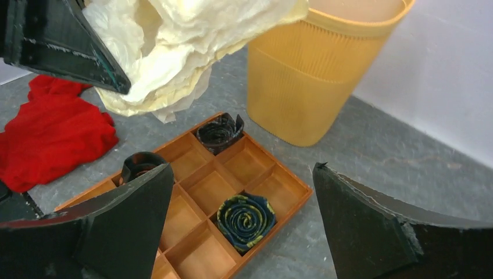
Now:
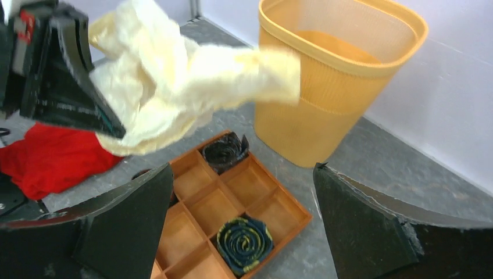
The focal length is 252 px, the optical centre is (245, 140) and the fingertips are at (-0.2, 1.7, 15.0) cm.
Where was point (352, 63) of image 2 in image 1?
[346, 23]
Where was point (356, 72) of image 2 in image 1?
[350, 32]
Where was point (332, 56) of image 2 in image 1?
[323, 17]
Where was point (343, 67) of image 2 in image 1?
[336, 28]
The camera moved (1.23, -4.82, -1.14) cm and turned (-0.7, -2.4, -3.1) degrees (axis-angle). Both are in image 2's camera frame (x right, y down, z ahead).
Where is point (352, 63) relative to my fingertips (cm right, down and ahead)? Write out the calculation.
Same point in image 1: (346, 23)
Lens distortion: small
With the camera's turn undone = (346, 23) rotated by (0.7, 2.4, 3.1) degrees = (366, 23)
Parallax in y = 23 − 63 = -40 px
Pixels from centre = 23 − 140 = -117 px
Depth = (focal length × move down − pixels from centre × move ahead) ÷ parallax = (252 × (-4.82) − (-117) × (-1.14)) ÷ (-40) = (-1214.64 − 133.38) ÷ (-40) = -1348.02 ÷ (-40) = 33.7 cm
Right of the camera ≈ 14.5 cm
Down from the camera ≈ -10.4 cm
Offset = (right, down, depth) − fingertips = (14.5, -10.4, 33.7) − (-0.2, 1.7, 15.0) = (14.7, -12.1, 18.7) cm
Between the fingers? no
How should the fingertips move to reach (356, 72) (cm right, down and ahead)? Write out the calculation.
Same point in image 1: (350, 32)
Lens distortion: small
With the camera's turn undone = (350, 32) rotated by (0.7, 2.4, 3.1) degrees = (369, 33)
Parallax in y = 33 − 72 = -39 px
Pixels from centre = 33 − 140 = -107 px
Depth = (focal length × move down − pixels from centre × move ahead) ÷ parallax = (252 × (-4.82) − (-107) × (-1.14)) ÷ (-39) = (-1214.64 − 121.98) ÷ (-39) = -1336.62 ÷ (-39) = 34.3 cm
Right of the camera = (x − centre x) × depth ÷ focal length = (356 − 245) × 34.3 ÷ 252 = 15.1 cm
Down from the camera = (y − centre y) × depth ÷ focal length = (72 − 140) × 34.3 ÷ 252 = -9.3 cm
Offset = (right, down, depth) − fingertips = (15.1, -9.3, 34.3) − (-0.2, 1.7, 15.0) = (15.3, -11.0, 19.3) cm
Between the fingers? no
